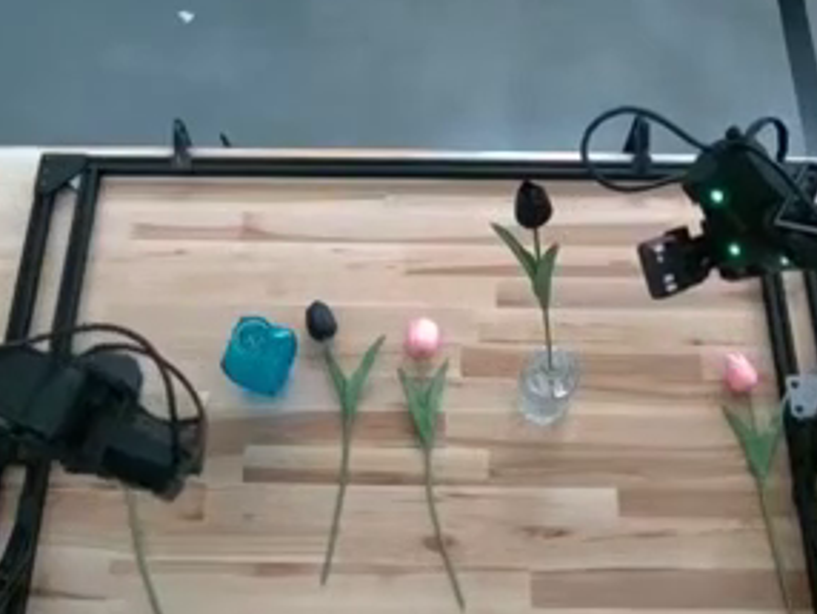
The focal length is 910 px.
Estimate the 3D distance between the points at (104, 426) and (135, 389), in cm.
13.4
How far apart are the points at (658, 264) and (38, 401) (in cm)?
55.4
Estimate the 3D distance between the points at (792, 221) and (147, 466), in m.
0.571
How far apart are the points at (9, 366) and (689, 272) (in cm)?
60.2
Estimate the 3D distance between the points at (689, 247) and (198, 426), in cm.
50.9
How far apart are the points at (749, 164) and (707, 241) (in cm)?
14.4
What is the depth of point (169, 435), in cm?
79.0
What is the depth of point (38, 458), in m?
0.886
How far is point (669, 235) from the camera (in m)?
0.857
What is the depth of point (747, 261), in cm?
82.1
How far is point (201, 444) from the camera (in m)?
0.894
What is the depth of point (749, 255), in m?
0.811
